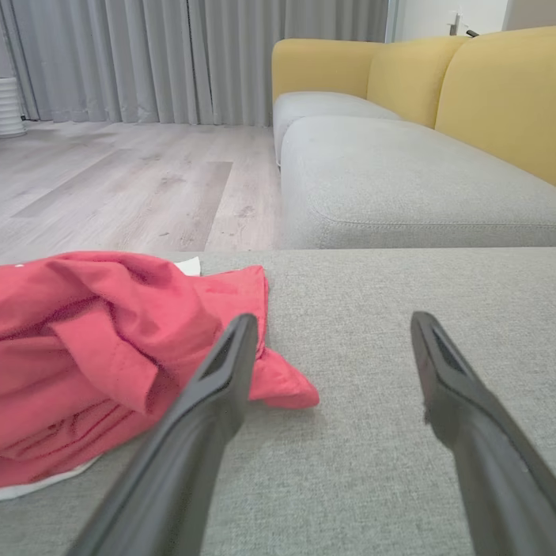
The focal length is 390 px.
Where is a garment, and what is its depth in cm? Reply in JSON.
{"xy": [51, 349], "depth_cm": 14.9}
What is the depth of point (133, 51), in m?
2.928
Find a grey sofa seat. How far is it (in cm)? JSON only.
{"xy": [389, 187], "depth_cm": 66.4}
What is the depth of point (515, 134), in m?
1.030
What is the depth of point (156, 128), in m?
2.974
